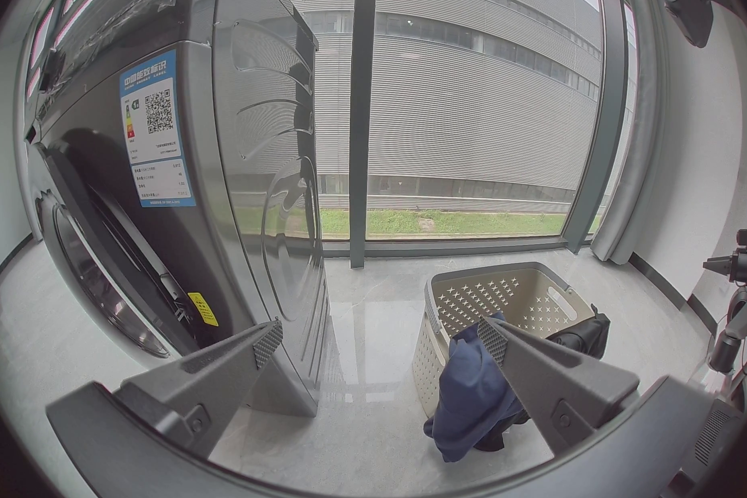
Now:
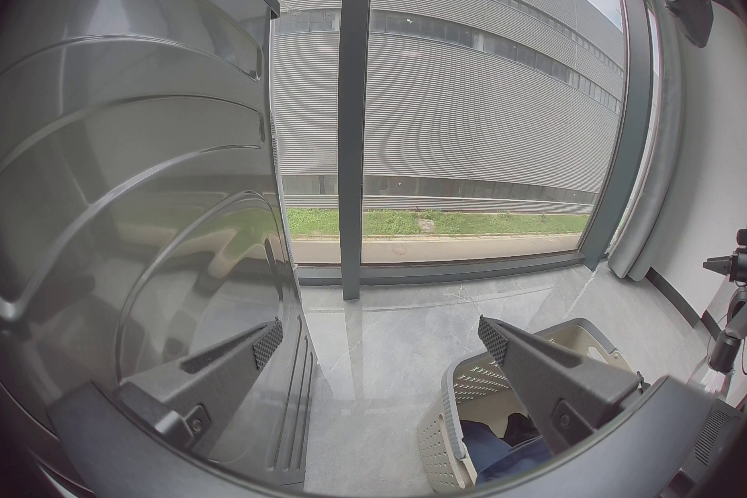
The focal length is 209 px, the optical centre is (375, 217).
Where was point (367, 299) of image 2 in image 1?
[370, 267]
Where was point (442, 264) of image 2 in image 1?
[434, 242]
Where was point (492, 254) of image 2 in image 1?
[478, 235]
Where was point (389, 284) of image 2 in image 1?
[389, 257]
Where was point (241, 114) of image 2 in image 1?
[304, 113]
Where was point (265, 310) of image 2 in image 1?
[307, 234]
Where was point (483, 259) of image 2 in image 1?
[470, 239]
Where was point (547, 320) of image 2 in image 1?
hidden
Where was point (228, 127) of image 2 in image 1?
[301, 120]
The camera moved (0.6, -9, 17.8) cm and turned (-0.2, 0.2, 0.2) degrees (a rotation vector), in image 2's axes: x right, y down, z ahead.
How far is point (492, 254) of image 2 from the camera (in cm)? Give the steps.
Match in image 1: (478, 235)
Lens distortion: too large to triangulate
Depth by eye ~ 97.8 cm
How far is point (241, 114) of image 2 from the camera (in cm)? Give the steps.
Match in image 1: (304, 113)
Lens distortion: too large to triangulate
Depth by eye ~ 18.5 cm
